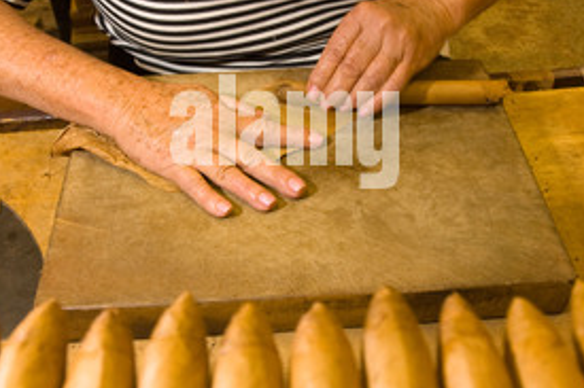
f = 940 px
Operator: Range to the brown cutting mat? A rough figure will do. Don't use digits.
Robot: Seven hundred sixteen millimetres.
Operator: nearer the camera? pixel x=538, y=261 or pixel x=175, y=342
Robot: Pixel x=175, y=342.
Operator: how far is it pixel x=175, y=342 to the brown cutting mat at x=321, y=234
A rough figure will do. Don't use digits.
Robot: Two hundred twenty-one millimetres.
